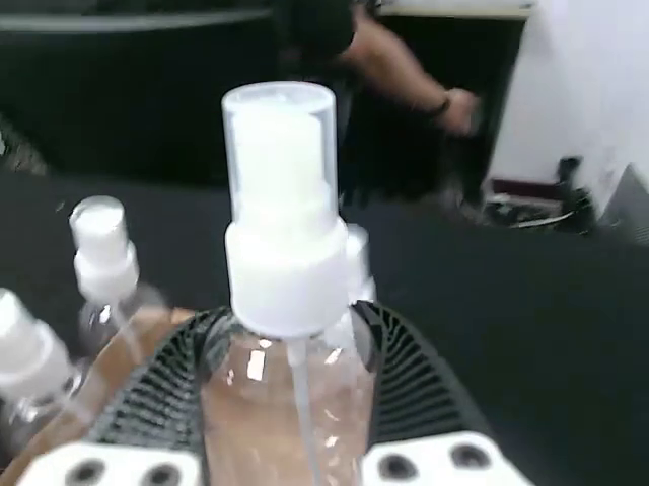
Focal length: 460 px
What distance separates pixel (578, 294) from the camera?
32.1 centimeters
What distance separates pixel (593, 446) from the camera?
24.2 centimeters
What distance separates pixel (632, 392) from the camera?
26.4 centimeters
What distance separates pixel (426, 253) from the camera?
35.3 centimeters
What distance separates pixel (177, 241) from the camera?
36.0 centimeters
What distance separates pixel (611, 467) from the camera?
23.3 centimeters
